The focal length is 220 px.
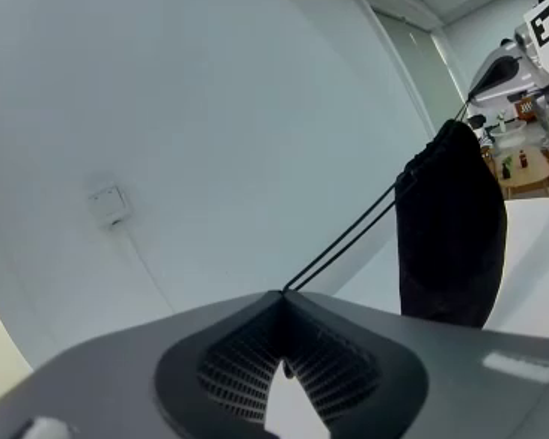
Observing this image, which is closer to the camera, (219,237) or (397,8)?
(219,237)

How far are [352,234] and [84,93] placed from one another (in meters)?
1.051

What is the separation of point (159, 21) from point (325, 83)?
0.749 m

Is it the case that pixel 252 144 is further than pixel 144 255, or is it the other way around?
pixel 252 144

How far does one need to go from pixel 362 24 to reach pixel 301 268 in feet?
5.686

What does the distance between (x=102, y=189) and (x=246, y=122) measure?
475mm

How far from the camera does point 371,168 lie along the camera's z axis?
3.397ft

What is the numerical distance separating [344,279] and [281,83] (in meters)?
0.824

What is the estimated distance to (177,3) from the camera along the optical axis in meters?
0.549

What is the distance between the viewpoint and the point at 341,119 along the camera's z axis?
0.948m

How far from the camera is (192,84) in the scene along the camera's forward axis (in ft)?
1.963

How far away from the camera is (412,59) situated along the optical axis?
2.189 metres

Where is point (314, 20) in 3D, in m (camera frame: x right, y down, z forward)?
(0.223, -1.080, 0.921)

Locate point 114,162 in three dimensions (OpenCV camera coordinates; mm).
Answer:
(-414, -132, 496)

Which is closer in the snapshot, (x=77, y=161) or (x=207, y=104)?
(x=77, y=161)

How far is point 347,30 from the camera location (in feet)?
3.536

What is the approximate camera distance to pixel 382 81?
121.3 cm

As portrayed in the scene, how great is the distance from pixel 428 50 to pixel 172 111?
14.822ft

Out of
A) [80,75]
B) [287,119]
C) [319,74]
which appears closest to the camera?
[80,75]

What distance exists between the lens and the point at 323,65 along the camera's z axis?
917 mm

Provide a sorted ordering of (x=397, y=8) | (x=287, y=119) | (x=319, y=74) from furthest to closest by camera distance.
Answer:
1. (x=397, y=8)
2. (x=319, y=74)
3. (x=287, y=119)

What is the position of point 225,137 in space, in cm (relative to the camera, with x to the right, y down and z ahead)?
(-15.6, -25.3, 65.6)

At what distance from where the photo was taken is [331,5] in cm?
102.6
